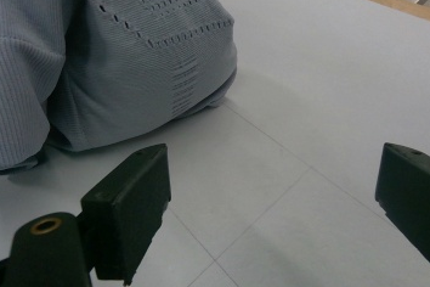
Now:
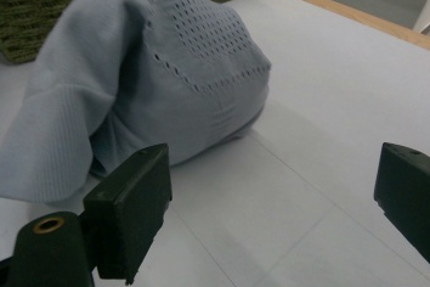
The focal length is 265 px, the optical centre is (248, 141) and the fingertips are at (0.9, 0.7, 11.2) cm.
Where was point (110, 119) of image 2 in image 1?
[68, 86]
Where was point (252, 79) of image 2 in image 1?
[212, 35]
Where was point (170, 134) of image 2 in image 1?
[131, 98]
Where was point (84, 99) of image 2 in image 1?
[25, 55]
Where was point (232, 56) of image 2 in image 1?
[188, 8]
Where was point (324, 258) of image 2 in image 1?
[299, 219]
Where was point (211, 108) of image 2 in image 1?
[171, 67]
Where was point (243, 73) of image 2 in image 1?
[202, 28]
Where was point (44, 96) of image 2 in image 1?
out of view
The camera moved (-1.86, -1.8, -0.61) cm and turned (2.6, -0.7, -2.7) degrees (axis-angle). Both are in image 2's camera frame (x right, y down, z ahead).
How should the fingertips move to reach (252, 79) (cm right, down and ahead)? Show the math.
In image 1: (212, 35)
Lens distortion: small
Corrected for the turn = (212, 35) rotated by (-2.6, 0.7, 2.7) degrees = (221, 47)
Disparity in y = 47 - 79 = -32 px
Pixels from centre = 47 - 141 = -94 px
Depth = (focal length * move down - pixels from centre * move ahead) / disparity = (265 * (-1.8) - (-94) * (-0.61)) / (-32) = (-477 - 57.34) / (-32) = -534.34 / (-32) = 16.7 cm
Right of the camera = (x - centre x) * depth / focal length = (252 - 248) * 16.7 / 265 = 0.3 cm
Down from the camera = (y - centre y) * depth / focal length = (79 - 141) * 16.7 / 265 = -3.9 cm
From the fingertips = (right, down, depth) - fingertips = (0.3, -3.9, 16.7) - (0.9, 0.7, 11.2) = (-0.6, -4.6, 5.5) cm
Between the fingers? no
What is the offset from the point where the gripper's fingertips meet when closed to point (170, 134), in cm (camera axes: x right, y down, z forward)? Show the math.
In image 1: (131, 98)
Lens distortion: small
Corrected for the turn = (131, 98) rotated by (-2.6, 0.7, 2.7) degrees = (137, 105)
Disparity in x = 137 - 170 = -33 px
Pixels from centre = 137 - 248 = -111 px
Depth = (focal length * move right - pixels from centre * move ahead) / disparity = (265 * (-1.86) - (-111) * (-0.61)) / (-33) = (-492.9 - 67.71) / (-33) = -560.61 / (-33) = 17.0 cm
Right of the camera = (x - centre x) * depth / focal length = (170 - 248) * 17.0 / 265 = -5.0 cm
Down from the camera = (y - centre y) * depth / focal length = (134 - 141) * 17.0 / 265 = -0.4 cm
From the fingertips = (right, down, depth) - fingertips = (-5.0, -0.4, 17.0) - (0.9, 0.7, 11.2) = (-5.9, -1.1, 5.8) cm
Between the fingers? no
